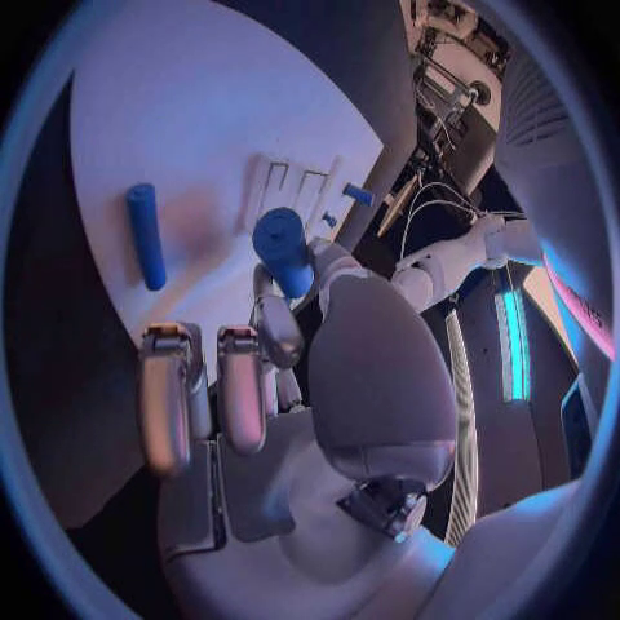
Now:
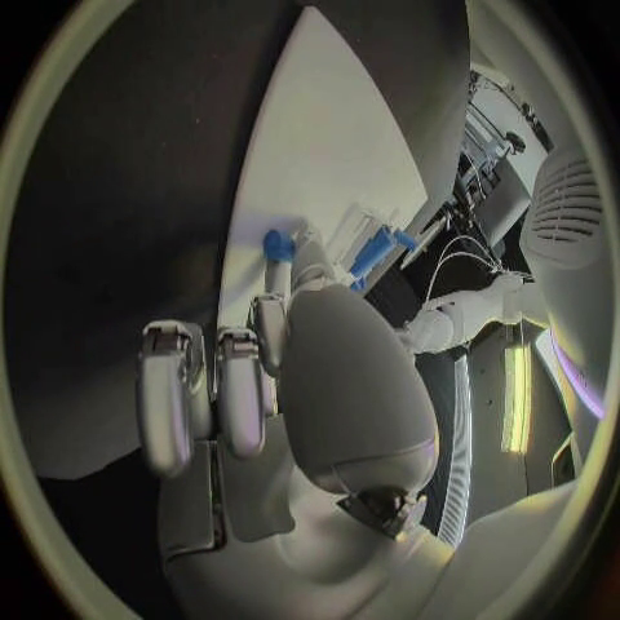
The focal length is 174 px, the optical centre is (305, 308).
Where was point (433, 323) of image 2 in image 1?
[409, 282]
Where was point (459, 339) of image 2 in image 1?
[441, 293]
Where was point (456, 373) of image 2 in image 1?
[448, 329]
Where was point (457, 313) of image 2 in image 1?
[436, 266]
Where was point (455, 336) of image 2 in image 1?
[436, 292]
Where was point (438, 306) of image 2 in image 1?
[413, 263]
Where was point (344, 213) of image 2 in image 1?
[244, 170]
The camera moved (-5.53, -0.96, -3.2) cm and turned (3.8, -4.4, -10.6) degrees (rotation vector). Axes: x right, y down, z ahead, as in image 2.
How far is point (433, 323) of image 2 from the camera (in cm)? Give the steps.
Same point in image 1: (409, 282)
Lens distortion: too large to triangulate
Depth by eye ≈ 33.2 cm
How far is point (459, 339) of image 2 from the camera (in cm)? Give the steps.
Same point in image 1: (441, 293)
Lens distortion: too large to triangulate
Depth by eye ≈ 33.1 cm
